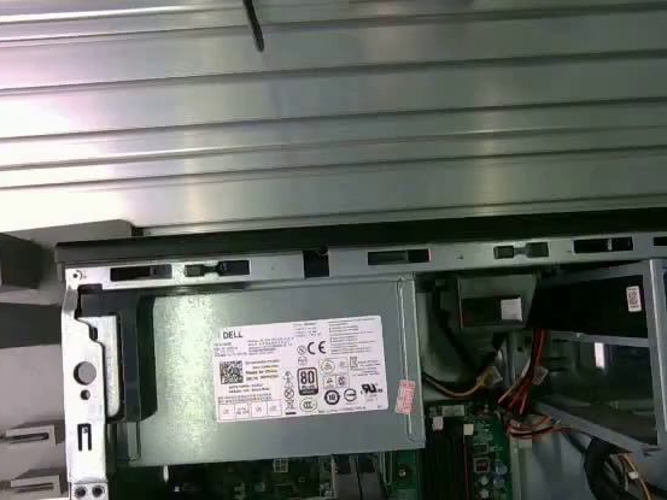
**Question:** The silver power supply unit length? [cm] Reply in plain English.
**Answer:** Somewhere around 11.9 centimeters.

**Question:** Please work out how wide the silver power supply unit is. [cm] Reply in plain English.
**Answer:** I'd estimate 7.6 centimeters.

